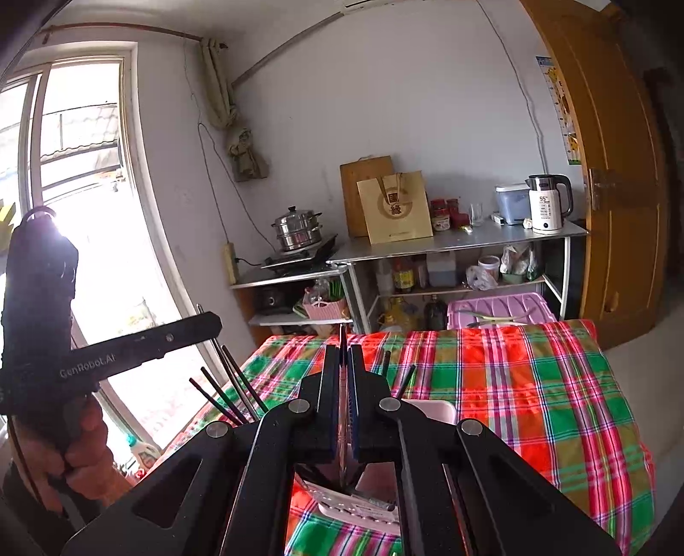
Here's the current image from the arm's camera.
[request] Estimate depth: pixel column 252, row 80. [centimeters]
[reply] 132 centimeters or so.
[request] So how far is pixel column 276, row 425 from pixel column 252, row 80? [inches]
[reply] About 79 inches.
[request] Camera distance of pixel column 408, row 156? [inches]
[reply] The camera is 51 inches from pixel column 408, row 156.
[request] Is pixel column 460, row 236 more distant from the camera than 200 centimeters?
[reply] no
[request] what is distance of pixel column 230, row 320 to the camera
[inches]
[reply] It's roughly 57 inches from the lens.
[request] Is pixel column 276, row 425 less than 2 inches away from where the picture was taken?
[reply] no
